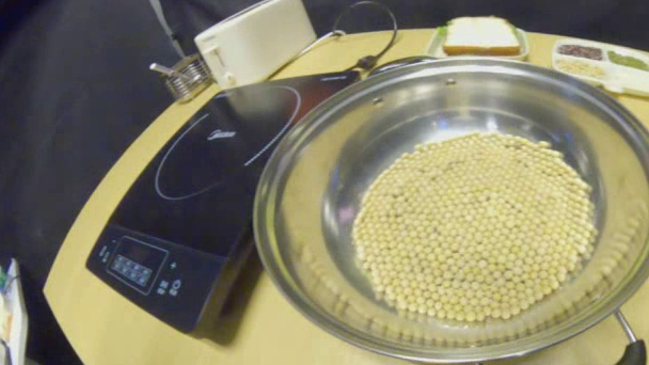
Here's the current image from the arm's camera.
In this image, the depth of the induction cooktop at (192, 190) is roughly 34 centimetres.
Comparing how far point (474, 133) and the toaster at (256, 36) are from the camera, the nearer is point (474, 133).
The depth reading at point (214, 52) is 57 centimetres.
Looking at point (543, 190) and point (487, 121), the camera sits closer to point (543, 190).
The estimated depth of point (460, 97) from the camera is 25 centimetres.
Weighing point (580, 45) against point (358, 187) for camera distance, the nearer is point (358, 187).
